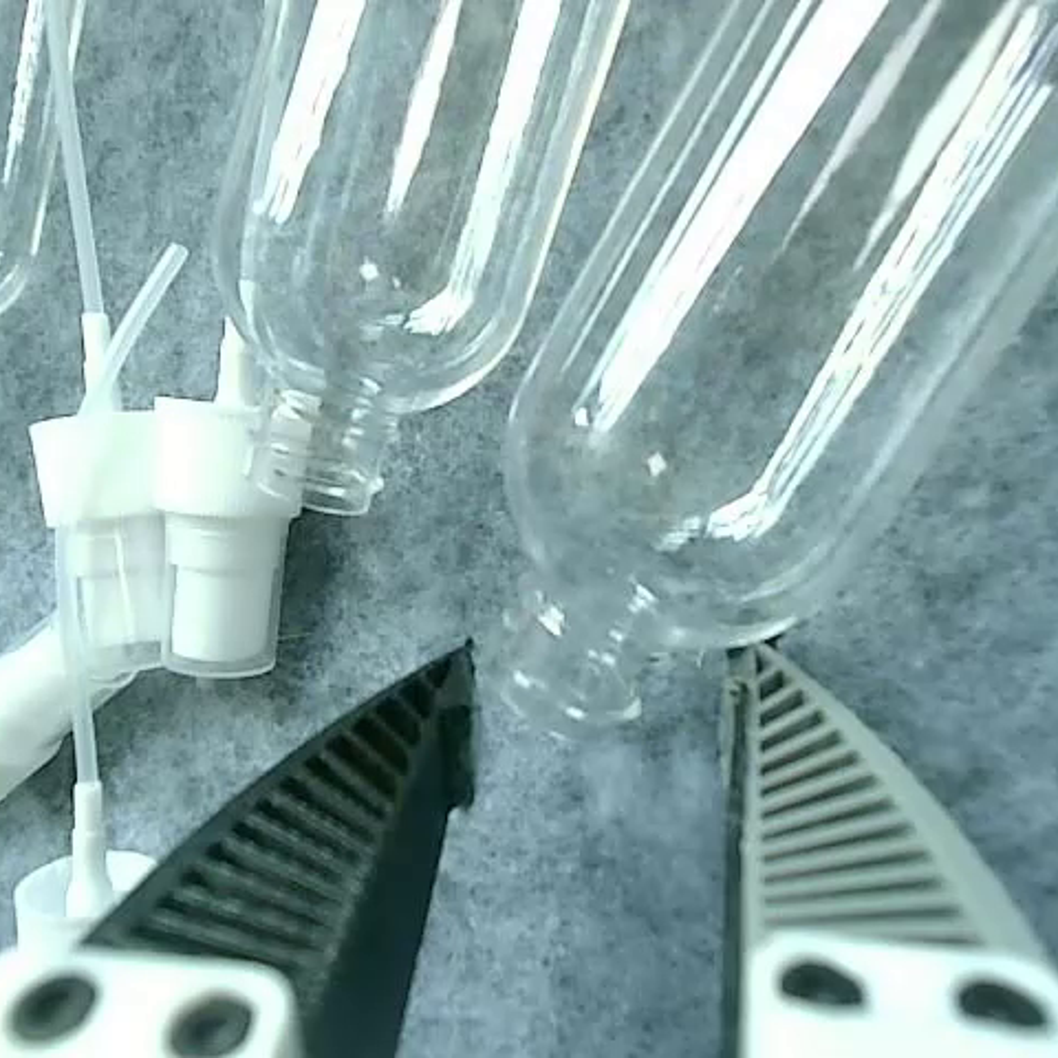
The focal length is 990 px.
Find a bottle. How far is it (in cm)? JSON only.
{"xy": [856, 203], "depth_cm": 11.0}
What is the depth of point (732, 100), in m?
0.12
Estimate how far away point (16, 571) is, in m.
0.17
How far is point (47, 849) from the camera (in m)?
0.17
